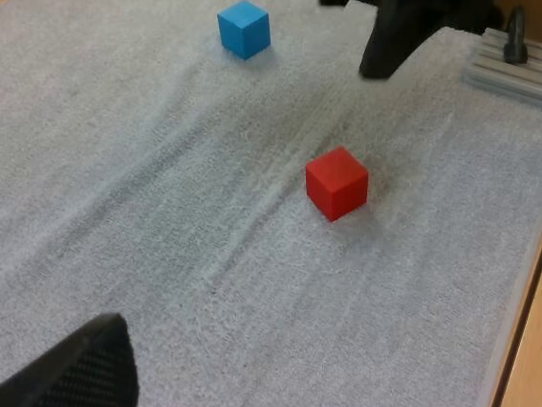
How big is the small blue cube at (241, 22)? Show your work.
Actual span ~ 6.1 cm
Opposite edges: (233, 5), (257, 53)
Apparent span = sqrt((257 - 233)**2 + (53 - 5)**2) = 54 px
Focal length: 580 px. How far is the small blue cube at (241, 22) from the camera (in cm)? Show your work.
Depth = focal length * actual span / apparent span = 580 * 6.1 / 54 = 65.5 cm
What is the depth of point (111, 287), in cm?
47.6
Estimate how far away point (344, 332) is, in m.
0.443
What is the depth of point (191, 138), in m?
0.586
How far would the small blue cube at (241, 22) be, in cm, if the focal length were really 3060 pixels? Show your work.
Depth = focal length * actual span / apparent span = 3060 * 6.1 / 54 = 345.7 cm
